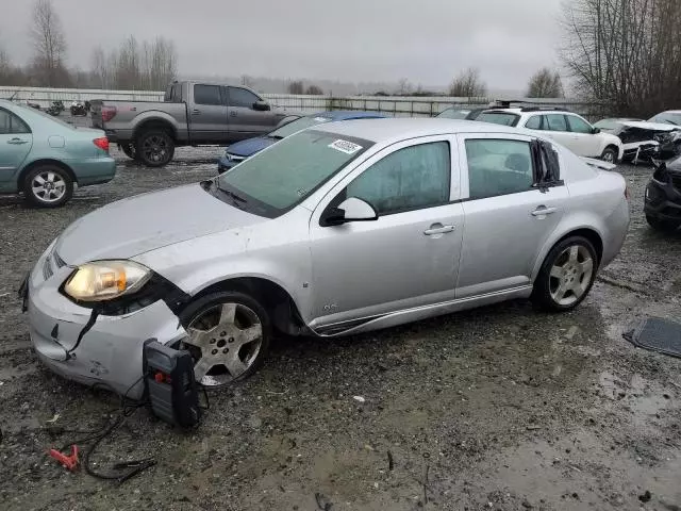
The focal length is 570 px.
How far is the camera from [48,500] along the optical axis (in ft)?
8.13

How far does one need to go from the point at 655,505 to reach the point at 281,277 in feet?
7.25

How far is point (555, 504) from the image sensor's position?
2619 mm

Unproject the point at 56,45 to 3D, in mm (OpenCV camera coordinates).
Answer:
(-30740, -22781, 61844)

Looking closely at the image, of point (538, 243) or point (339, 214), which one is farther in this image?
point (538, 243)

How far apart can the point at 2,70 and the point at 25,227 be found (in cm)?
6144

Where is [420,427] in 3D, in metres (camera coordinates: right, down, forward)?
(0.44, 0.95, 3.16)

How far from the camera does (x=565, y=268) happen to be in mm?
4695

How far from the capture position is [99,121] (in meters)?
12.4

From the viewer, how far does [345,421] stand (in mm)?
3191

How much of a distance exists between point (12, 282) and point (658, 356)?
5379mm

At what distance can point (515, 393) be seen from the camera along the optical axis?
11.7ft

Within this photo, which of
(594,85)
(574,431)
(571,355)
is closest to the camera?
(574,431)

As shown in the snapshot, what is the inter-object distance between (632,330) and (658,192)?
3873mm

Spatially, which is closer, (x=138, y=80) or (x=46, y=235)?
(x=46, y=235)

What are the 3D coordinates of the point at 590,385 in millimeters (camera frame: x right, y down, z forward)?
(1624, 848, 3713)

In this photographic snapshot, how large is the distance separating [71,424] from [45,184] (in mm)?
6010

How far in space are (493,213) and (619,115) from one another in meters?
29.3

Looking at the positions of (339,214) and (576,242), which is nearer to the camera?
(339,214)

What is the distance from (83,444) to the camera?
2859mm

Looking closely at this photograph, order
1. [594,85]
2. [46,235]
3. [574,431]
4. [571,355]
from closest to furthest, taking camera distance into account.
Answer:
1. [574,431]
2. [571,355]
3. [46,235]
4. [594,85]

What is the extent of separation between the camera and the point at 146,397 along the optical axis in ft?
10.1

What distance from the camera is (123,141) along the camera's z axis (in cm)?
1232
